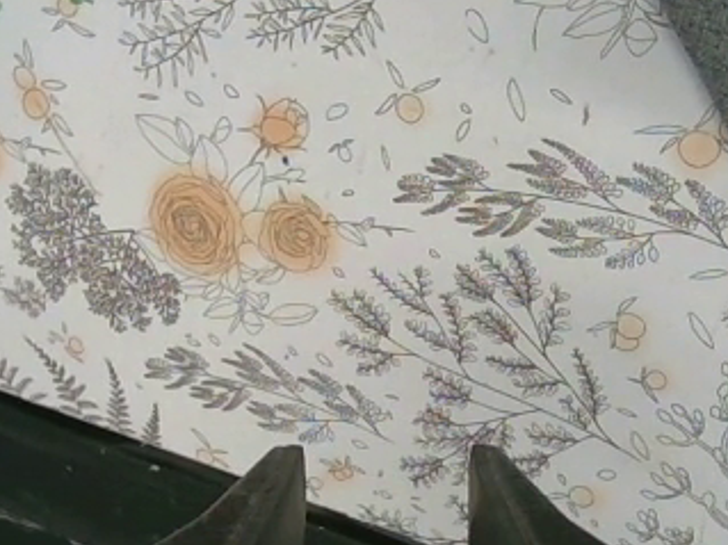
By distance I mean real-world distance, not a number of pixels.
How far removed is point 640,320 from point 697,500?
0.226ft

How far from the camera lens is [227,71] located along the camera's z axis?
313 millimetres

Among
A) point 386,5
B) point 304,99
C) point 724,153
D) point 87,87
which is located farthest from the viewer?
point 87,87

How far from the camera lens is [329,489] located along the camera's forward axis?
36.0cm

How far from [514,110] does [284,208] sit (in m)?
0.09

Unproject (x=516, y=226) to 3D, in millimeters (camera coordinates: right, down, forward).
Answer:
(49, -14, 290)

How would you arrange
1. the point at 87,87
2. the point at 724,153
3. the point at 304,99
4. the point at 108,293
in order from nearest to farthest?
the point at 724,153, the point at 304,99, the point at 87,87, the point at 108,293

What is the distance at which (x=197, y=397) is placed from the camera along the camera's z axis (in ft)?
1.22

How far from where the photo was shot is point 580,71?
266 millimetres

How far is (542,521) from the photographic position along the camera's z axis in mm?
104

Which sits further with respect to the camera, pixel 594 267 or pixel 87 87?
pixel 87 87

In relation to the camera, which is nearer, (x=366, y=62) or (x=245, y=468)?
(x=366, y=62)

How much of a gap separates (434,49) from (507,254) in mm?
69

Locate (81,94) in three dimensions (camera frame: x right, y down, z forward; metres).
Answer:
(-0.104, -0.065, 0.340)

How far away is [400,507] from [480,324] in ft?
0.29

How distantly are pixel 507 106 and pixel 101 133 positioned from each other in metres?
0.16

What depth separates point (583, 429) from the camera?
1.002ft

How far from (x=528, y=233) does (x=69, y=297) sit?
19.9 cm

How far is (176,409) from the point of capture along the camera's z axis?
0.38 meters

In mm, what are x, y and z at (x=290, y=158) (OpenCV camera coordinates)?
(-25, -39, 314)

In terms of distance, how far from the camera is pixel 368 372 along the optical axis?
332 millimetres

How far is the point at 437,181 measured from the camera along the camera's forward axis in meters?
0.30
